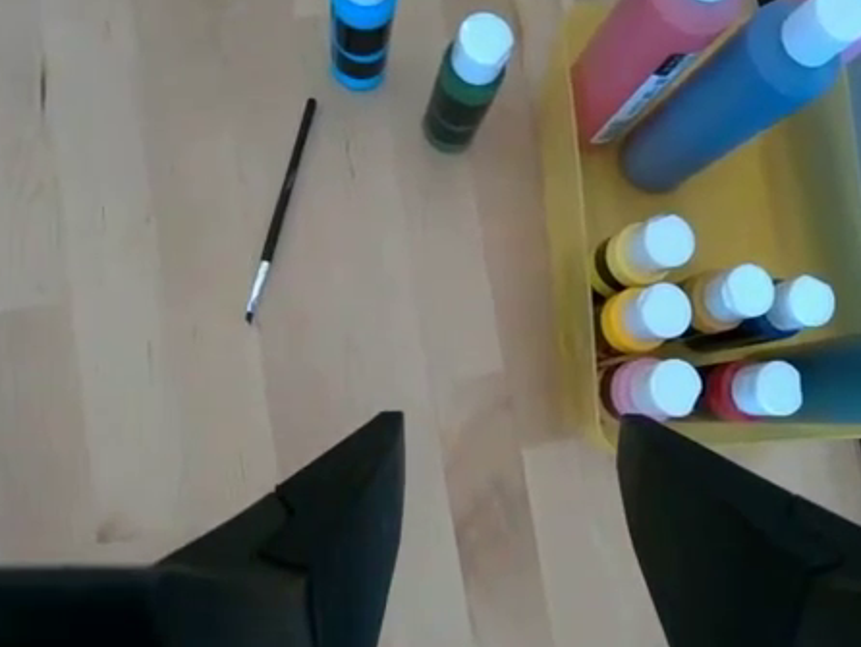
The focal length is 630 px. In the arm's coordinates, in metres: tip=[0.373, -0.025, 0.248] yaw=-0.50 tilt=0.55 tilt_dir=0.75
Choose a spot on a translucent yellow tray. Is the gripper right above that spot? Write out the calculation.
Translucent yellow tray: at (850, 184)
Spot straight below the gripper: (393, 439)
Offset right in the picture ~ 0.278 m
Offset up in the picture ~ 0.157 m
Picture right, in the arm's axes = (cos(yaw), sin(yaw)) = (cos(-0.50), sin(-0.50)) = (0.878, -0.479)
Picture up, in the arm's axes = (-sin(yaw), cos(yaw)) = (0.479, 0.878)
Move = offset right * picture right + offset up * picture up = 0.278 * (0.878, -0.479) + 0.157 * (0.479, 0.878) = (0.319, 0.005) m
Target = tip + move = (0.373, -0.025) + (0.319, 0.005) = (0.692, -0.020) m
Length of the move = sqrt(0.319**2 + 0.005**2) = 0.319 m
Lined up (within 0.02 m)? 0.319 >= 0.02, so no
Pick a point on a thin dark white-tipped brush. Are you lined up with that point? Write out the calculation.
Thin dark white-tipped brush: at (280, 209)
Spot straight below the gripper: (393, 439)
Offset right in the picture ~ -0.068 m
Offset up in the picture ~ 0.131 m
Picture right, in the arm's axes = (cos(yaw), sin(yaw)) = (cos(-0.50), sin(-0.50)) = (0.878, -0.479)
Picture up, in the arm's axes = (-sin(yaw), cos(yaw)) = (0.479, 0.878)
Move = offset right * picture right + offset up * picture up = -0.068 * (0.878, -0.479) + 0.131 * (0.479, 0.878) = (0.003, 0.148) m
Target = tip + move = (0.373, -0.025) + (0.003, 0.148) = (0.376, 0.123) m
Length of the move = sqrt(0.003**2 + 0.148**2) = 0.148 m
Lined up (within 0.02 m)? 0.148 >= 0.02, so no
